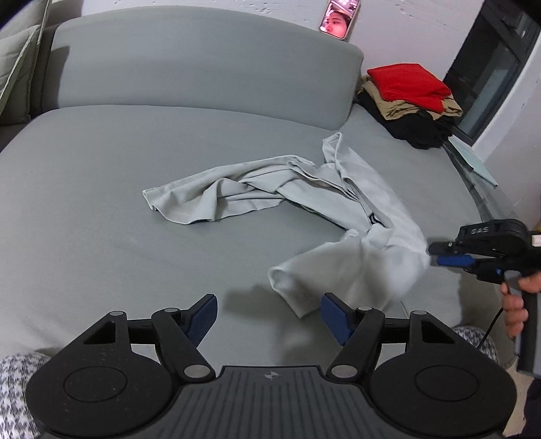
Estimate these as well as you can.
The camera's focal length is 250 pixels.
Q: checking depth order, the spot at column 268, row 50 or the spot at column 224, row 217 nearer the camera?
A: the spot at column 224, row 217
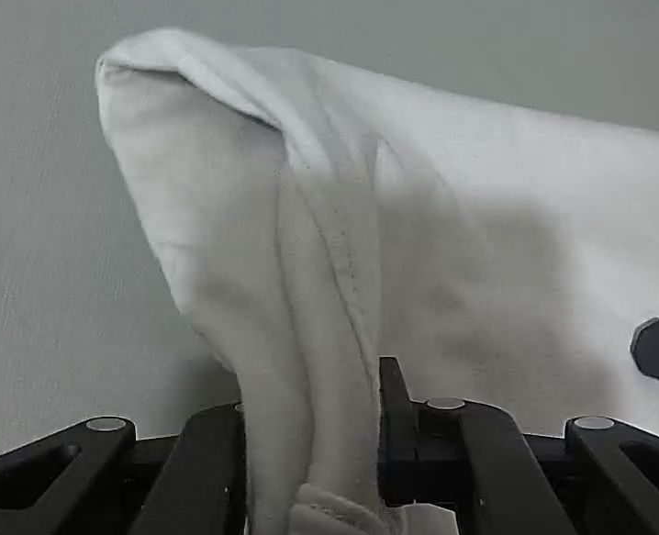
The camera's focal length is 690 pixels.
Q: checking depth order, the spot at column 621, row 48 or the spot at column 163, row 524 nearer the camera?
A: the spot at column 163, row 524
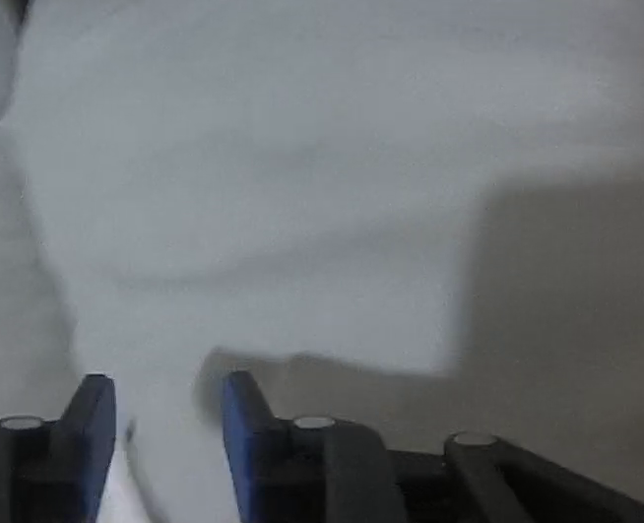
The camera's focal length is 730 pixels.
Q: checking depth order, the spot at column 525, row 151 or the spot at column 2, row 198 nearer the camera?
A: the spot at column 525, row 151
